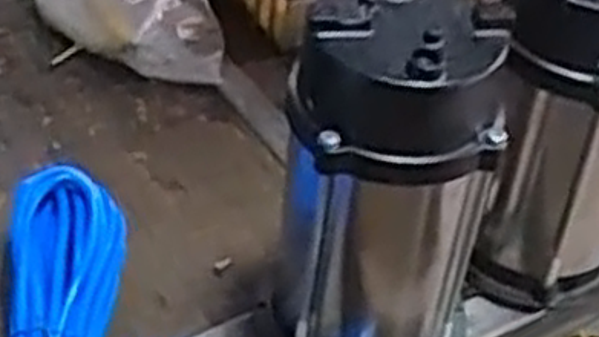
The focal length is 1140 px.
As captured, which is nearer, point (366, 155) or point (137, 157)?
point (366, 155)

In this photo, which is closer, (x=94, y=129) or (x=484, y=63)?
(x=484, y=63)

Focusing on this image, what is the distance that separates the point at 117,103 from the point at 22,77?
87 millimetres

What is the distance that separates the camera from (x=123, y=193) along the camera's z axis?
0.853 m

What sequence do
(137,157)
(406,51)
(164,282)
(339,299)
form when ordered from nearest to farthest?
(406,51), (339,299), (164,282), (137,157)

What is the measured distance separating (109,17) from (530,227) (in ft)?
1.276

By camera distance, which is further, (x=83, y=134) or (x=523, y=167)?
(x=83, y=134)

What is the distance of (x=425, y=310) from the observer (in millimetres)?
746

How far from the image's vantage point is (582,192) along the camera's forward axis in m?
0.756

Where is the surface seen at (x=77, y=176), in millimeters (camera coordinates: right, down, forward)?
(-154, 6, 786)

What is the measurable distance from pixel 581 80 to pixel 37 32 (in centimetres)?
50.8

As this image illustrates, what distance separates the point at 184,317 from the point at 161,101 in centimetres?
22.4

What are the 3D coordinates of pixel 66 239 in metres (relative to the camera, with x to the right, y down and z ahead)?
(-0.155, 0.047, 0.758)

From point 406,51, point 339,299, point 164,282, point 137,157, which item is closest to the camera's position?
point 406,51

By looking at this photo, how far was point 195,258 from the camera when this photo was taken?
2.672 feet

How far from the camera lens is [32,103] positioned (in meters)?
0.917

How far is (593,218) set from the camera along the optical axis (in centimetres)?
79.0

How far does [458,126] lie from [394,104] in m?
0.038

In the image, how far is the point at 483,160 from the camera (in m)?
0.635

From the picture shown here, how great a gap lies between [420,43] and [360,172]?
3.04 inches

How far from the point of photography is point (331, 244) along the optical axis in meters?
0.679

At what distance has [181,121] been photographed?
3.057 ft

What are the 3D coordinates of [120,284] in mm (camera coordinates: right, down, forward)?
(-121, 78, 770)
